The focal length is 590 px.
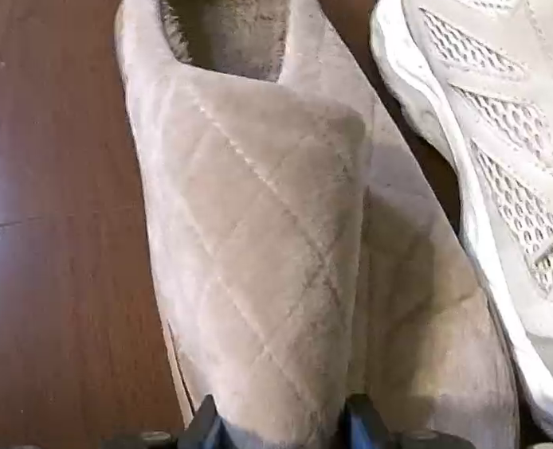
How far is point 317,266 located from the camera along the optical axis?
0.394 feet

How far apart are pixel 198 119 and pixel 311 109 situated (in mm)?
25

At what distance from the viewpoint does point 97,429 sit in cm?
17.1

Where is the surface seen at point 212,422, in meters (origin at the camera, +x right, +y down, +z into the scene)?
(-0.012, 0.037, 0.108)

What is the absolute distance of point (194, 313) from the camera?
0.124 meters

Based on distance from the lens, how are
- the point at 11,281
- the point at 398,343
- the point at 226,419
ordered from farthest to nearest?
1. the point at 11,281
2. the point at 398,343
3. the point at 226,419

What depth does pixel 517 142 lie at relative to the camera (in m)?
0.176

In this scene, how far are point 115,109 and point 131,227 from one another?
55 mm

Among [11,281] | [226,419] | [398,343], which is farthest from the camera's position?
[11,281]

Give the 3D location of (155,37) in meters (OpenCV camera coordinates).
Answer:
(-0.034, -0.053, 0.160)

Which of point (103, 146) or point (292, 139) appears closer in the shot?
point (292, 139)

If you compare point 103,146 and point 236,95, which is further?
point 103,146

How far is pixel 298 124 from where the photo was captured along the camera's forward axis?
0.128 metres

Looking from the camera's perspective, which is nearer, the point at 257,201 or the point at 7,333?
the point at 257,201

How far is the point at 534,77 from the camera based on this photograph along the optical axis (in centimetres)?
16.7

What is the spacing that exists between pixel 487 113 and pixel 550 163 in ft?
0.092

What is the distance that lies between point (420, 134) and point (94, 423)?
15.6cm

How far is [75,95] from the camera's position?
23.3 cm

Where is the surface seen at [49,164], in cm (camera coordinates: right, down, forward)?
(-8.6, -2.4, 21.6)

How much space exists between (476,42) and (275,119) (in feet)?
0.303

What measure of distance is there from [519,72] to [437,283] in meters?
0.071

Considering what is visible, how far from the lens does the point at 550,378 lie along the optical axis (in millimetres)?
160

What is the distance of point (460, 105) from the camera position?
0.630 feet
